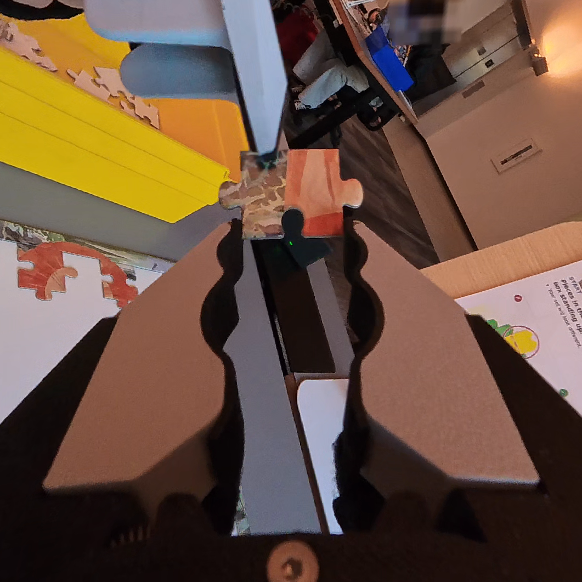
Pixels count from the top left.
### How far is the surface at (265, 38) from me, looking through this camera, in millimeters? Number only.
135

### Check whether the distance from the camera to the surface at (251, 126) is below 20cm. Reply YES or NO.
YES

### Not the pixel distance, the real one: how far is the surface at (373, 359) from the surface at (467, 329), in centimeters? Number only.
2.2

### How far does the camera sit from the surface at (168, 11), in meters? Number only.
0.137

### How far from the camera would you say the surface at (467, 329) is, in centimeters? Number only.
9.0

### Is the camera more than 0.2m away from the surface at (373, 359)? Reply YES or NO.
NO

